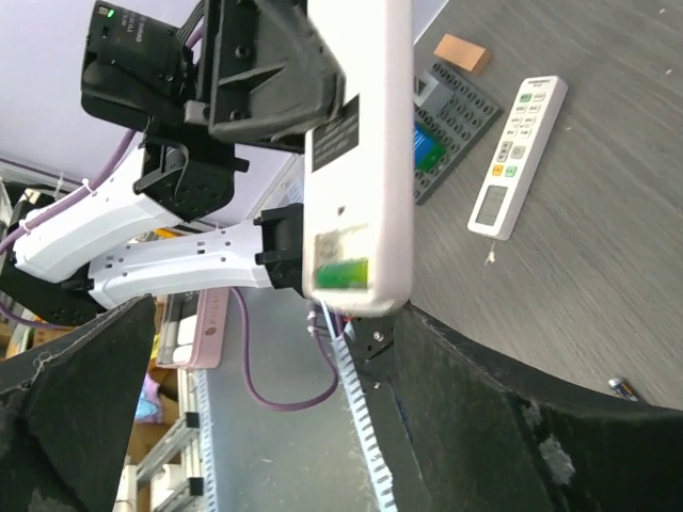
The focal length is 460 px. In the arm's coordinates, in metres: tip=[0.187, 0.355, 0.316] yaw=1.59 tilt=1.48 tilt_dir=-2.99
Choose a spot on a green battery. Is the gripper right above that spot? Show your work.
Green battery: at (336, 276)
Going straight down, the gripper lands at: (655, 417)
Error right in the image ~ 0.012 m (as if seen from straight overhead; perspective puts the point's pixel left of the landing spot)
Error up in the image ~ 0.013 m
Image right, in the arm's axes = (cos(yaw), sin(yaw)) = (cos(1.59), sin(1.59)) = (-0.019, 1.000)
Image up, in the arm's axes = (-sin(yaw), cos(yaw)) = (-1.000, -0.019)
Move = error right * image right + error up * image up = 0.012 * (-0.019, 1.000) + 0.013 * (-1.000, -0.019) = (-0.013, 0.012) m
Target = tip + move = (0.187, 0.355) + (-0.013, 0.012) = (0.174, 0.367) m
Length of the move = sqrt((-0.013)**2 + 0.012**2) = 0.018 m
Lined up (within 0.02 m)? 0.018 < 0.02, so yes
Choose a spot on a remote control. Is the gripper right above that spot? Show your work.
Remote control: at (543, 90)
Going straight down, the gripper lands at: (655, 417)
Error right in the image ~ 0.021 m (as if seen from straight overhead; perspective puts the point's pixel left of the landing spot)
Error up in the image ~ 0.272 m
Image right, in the arm's axes = (cos(yaw), sin(yaw)) = (cos(1.59), sin(1.59)) = (-0.019, 1.000)
Image up, in the arm's axes = (-sin(yaw), cos(yaw)) = (-1.000, -0.019)
Move = error right * image right + error up * image up = 0.021 * (-0.019, 1.000) + 0.272 * (-1.000, -0.019) = (-0.272, 0.016) m
Target = tip + move = (0.187, 0.355) + (-0.272, 0.016) = (-0.085, 0.371) m
Length of the move = sqrt((-0.272)**2 + 0.016**2) = 0.272 m
Lined up (within 0.02 m)? 0.272 >= 0.02, so no
